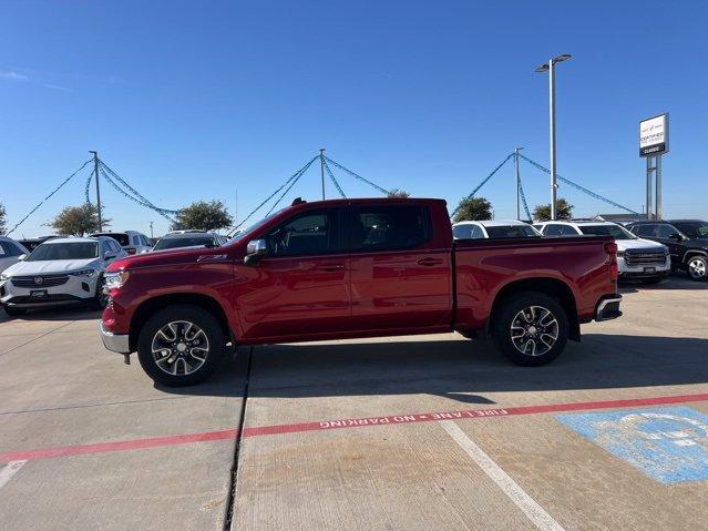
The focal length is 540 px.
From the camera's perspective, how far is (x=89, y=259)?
12.3 m

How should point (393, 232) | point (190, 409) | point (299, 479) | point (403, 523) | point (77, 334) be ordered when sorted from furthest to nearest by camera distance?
point (77, 334)
point (393, 232)
point (190, 409)
point (299, 479)
point (403, 523)

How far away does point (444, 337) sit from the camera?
788 cm

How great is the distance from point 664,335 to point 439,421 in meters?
5.03

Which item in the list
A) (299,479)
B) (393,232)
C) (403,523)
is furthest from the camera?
(393,232)

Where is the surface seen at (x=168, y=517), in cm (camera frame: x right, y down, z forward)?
(-109, 148, 321)

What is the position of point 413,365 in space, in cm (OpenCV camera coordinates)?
(70, 117, 640)

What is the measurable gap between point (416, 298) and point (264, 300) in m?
1.64

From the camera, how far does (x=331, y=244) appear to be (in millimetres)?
5875

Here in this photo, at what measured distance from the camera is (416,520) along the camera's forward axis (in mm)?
3082

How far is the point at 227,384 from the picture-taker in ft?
19.2

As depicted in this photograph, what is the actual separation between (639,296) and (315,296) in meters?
9.32

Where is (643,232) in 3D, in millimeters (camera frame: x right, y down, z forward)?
(9001, -1033, 16915)

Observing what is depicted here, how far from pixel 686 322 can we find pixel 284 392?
702 centimetres

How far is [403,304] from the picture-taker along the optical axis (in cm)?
594

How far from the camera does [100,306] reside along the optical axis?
12.2 m

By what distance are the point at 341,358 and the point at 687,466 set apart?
3966mm

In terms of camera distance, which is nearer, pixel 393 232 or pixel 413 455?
pixel 413 455

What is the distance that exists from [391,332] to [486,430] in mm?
1882

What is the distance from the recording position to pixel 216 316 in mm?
5932

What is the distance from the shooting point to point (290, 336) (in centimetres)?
584

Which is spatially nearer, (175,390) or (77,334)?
(175,390)

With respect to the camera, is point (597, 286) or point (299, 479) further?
point (597, 286)
